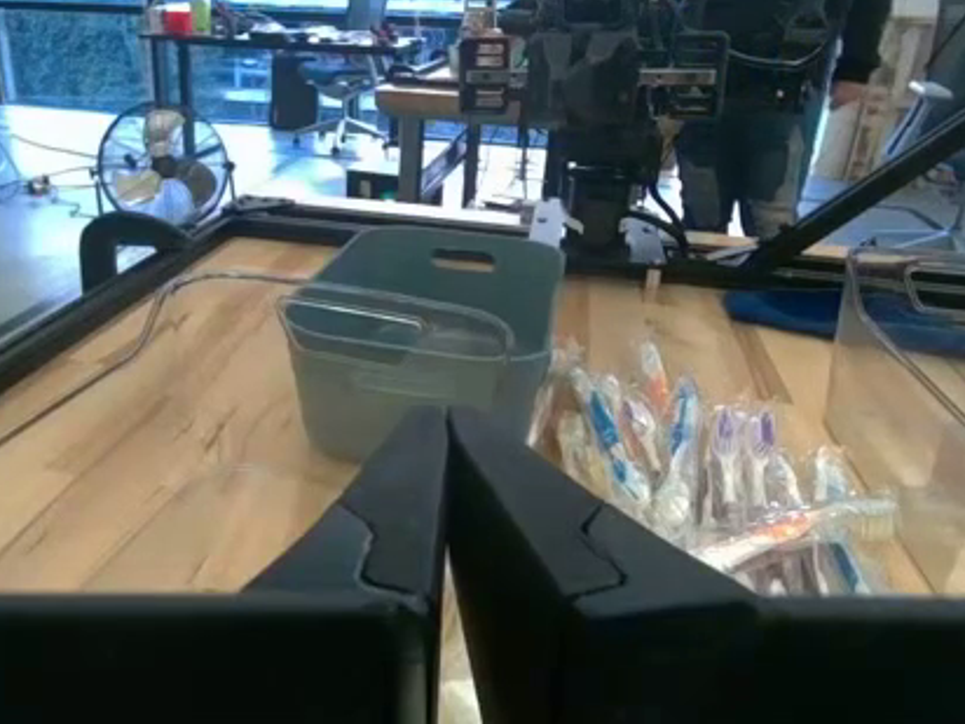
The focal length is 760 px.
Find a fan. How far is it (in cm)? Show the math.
Pixel: (162, 158)
Edge pixels: (102, 145), (229, 179)
Apparent size = sqrt((229 - 102)^2 + (179 - 145)^2) = 131 px
Physical size ≈ 62.9 cm
Depth = focal length * physical size / apparent size = 760 * 62.9 / 131 = 364.9 cm
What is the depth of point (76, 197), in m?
4.04
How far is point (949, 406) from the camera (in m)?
0.48
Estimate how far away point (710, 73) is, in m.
0.51
